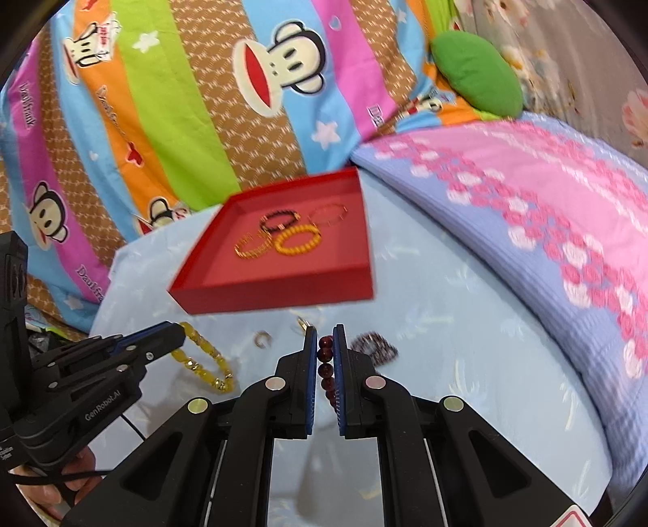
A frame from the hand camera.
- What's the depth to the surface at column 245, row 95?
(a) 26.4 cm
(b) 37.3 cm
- (b)
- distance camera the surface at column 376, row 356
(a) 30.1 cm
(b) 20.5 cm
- (b)
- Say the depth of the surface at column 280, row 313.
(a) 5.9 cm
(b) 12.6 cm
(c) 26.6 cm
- (c)
